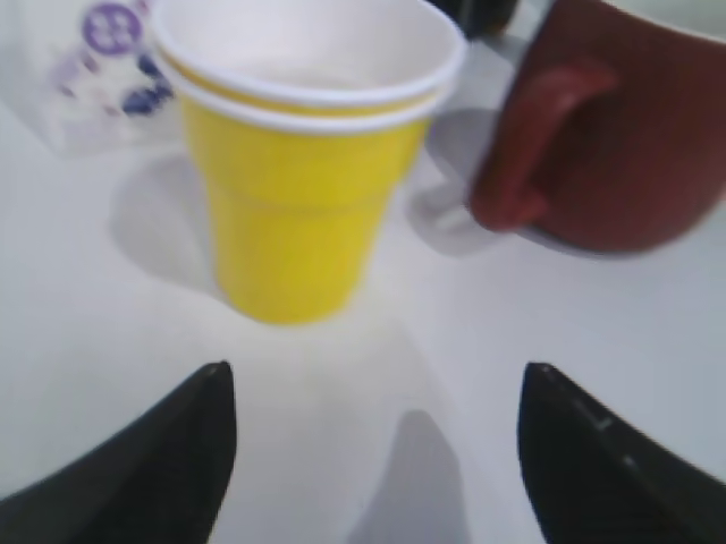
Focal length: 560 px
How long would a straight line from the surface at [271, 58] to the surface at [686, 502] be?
13.7 centimeters
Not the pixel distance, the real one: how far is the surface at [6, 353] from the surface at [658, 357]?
19.0 centimeters
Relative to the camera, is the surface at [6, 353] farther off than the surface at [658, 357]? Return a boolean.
False
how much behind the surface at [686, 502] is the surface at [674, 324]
12.0 centimeters
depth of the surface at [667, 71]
15.9 centimeters
